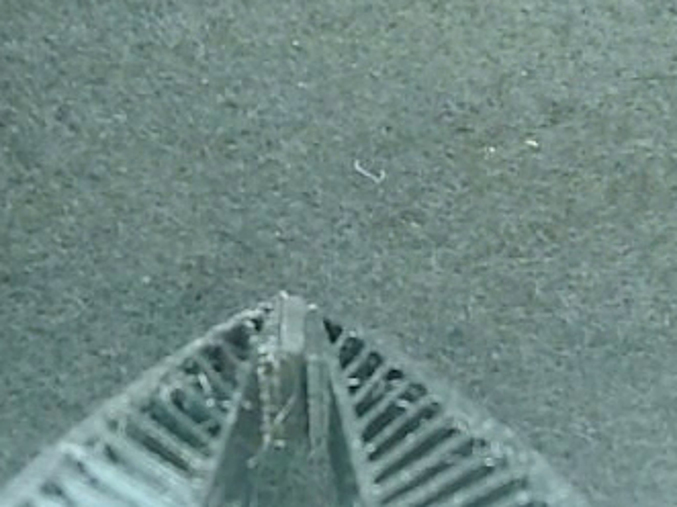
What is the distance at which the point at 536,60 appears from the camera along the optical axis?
0.15 meters

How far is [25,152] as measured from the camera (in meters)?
0.16

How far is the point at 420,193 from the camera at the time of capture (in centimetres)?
15.3

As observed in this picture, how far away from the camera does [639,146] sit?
153 mm

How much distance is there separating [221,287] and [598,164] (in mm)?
65

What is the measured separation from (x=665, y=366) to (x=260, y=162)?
0.244 ft

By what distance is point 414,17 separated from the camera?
0.15 metres

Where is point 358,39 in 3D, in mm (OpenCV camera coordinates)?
(3, -36, 152)

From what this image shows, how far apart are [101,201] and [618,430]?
3.67 inches

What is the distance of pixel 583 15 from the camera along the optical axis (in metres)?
0.15

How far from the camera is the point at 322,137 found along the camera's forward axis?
0.504 feet

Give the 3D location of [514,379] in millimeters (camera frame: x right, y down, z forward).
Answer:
(29, 21, 155)

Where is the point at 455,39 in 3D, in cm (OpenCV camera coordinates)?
(1.9, -3.5, 15.1)

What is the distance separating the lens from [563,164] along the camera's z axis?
0.15 metres

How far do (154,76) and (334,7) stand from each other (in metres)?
0.03

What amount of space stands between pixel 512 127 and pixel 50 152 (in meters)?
0.08

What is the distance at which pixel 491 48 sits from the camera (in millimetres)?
151
